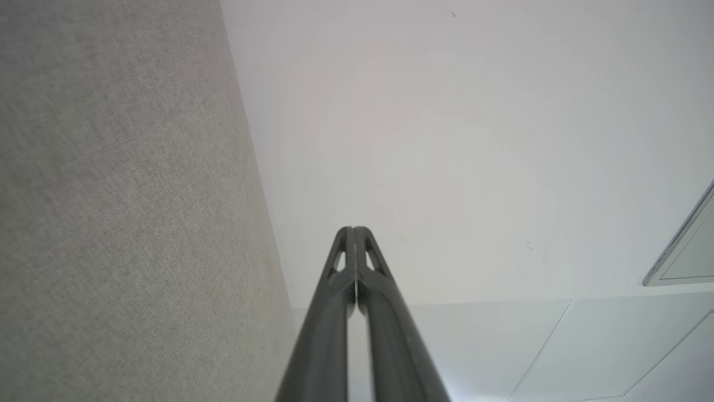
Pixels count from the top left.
### Who's farther from the camera here, the spot at pixel 157,186 or the spot at pixel 85,349? Reply in plain English.
Between the spot at pixel 157,186 and the spot at pixel 85,349, the object deeper in the scene is the spot at pixel 157,186.

### How far from the camera would you say the spot at pixel 176,104 is? A rough figure will do. Reply in plain English.
Relative to the camera, the spot at pixel 176,104 sits at a depth of 22 centimeters.

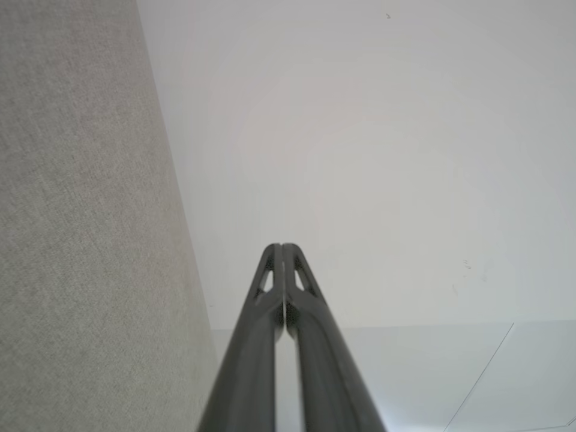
### Who's farther from the camera here, the spot at pixel 62,361 or the spot at pixel 92,399? Reply in plain English.
Between the spot at pixel 62,361 and the spot at pixel 92,399, the object deeper in the scene is the spot at pixel 92,399.

### How far from the camera would you say the spot at pixel 12,20 is? A rough figure will do. Reply in plain English.
Relative to the camera, the spot at pixel 12,20 sits at a depth of 15 centimeters.

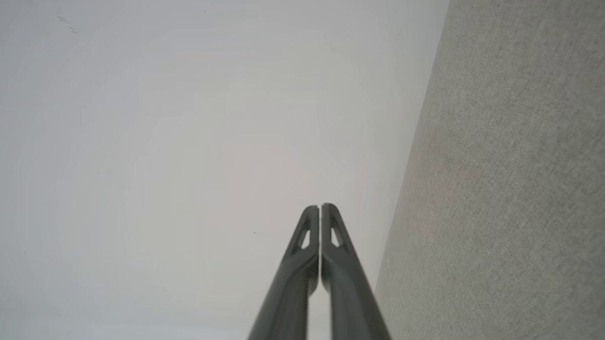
### Who's farther from the camera here, the spot at pixel 403,252 or the spot at pixel 461,48? Reply in plain English.
Between the spot at pixel 403,252 and the spot at pixel 461,48, the object deeper in the scene is the spot at pixel 403,252.

### How far from the camera would you say the spot at pixel 526,260 is? A rough figure will do. Reply in plain English.
Relative to the camera, the spot at pixel 526,260 sits at a depth of 16 centimeters.

